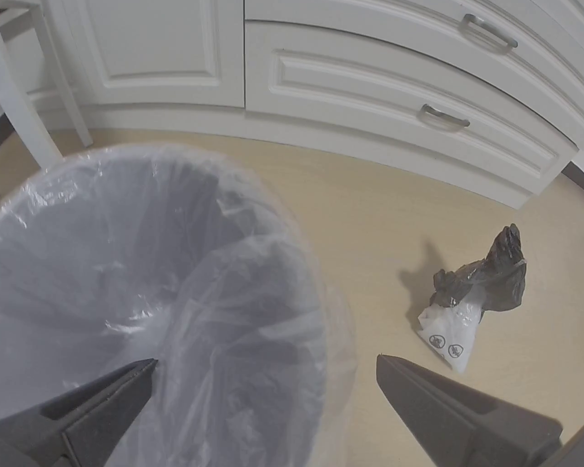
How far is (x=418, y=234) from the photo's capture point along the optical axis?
0.443 meters

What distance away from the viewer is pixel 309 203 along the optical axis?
446 mm

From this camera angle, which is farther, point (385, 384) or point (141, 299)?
point (141, 299)

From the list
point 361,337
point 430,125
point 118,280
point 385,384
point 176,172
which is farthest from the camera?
point 430,125

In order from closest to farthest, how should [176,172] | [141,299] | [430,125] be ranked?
1. [176,172]
2. [141,299]
3. [430,125]

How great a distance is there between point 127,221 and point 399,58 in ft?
1.528

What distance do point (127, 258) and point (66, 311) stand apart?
0.254 ft

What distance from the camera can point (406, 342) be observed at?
1.058ft

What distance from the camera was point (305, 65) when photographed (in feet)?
1.238

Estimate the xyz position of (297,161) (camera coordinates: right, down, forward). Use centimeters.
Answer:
(1.4, -15.8, 51.1)

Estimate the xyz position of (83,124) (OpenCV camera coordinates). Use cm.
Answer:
(-51.6, -28.7, 43.0)

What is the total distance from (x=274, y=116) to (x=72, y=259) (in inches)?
17.96

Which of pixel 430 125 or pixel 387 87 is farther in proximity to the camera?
pixel 430 125

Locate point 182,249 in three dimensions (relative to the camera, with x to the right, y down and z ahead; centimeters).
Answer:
(-8.4, 1.2, 16.9)

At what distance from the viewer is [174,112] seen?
481 millimetres

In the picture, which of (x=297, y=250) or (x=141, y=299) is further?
(x=141, y=299)

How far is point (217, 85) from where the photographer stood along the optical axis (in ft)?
1.378

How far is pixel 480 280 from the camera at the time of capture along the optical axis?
273mm

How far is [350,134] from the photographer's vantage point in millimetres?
492

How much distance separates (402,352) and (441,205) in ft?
1.166

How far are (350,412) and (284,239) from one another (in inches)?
11.04

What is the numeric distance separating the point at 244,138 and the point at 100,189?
451 millimetres

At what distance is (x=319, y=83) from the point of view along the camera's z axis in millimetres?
404
